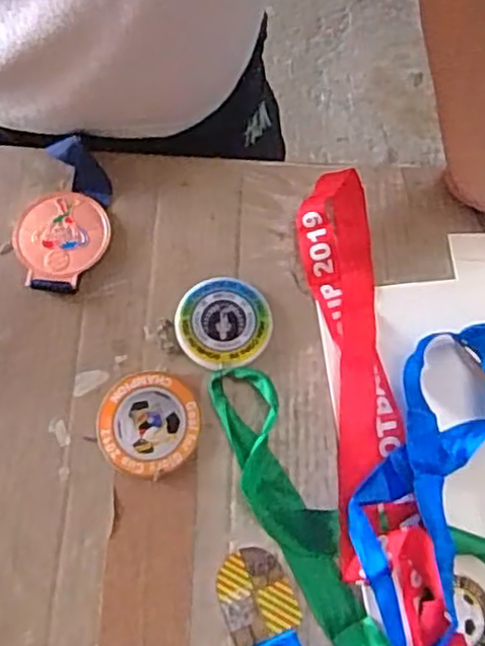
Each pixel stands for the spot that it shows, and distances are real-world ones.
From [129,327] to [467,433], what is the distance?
0.220 metres

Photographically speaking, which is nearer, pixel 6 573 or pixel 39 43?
pixel 39 43

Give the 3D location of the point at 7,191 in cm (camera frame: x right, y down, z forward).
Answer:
(-16.4, -9.3, 49.5)

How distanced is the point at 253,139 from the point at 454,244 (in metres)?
0.194

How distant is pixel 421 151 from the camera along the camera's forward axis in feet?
4.582

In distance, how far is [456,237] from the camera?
0.494 meters

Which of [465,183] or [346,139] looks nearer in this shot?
[465,183]

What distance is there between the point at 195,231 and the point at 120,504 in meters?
0.181

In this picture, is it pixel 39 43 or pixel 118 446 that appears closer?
pixel 39 43

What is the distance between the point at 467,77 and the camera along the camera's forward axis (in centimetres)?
36.5

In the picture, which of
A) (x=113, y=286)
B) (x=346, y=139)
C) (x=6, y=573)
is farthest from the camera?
(x=346, y=139)

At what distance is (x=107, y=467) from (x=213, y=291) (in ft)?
0.413

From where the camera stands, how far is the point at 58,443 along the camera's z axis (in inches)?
17.56

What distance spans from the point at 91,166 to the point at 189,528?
24.4 cm

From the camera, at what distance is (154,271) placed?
478 millimetres

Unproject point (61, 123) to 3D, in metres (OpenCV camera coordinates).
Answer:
(-0.121, -0.134, 0.466)

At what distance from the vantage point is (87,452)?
0.443m

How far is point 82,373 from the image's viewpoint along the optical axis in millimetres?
459

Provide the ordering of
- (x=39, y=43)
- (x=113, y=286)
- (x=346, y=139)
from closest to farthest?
(x=39, y=43), (x=113, y=286), (x=346, y=139)

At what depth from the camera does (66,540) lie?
43.0cm

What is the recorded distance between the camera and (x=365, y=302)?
0.474 metres

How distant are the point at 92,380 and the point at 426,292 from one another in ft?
0.736

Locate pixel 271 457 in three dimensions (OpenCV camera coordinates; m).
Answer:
(0.017, 0.078, 0.443)
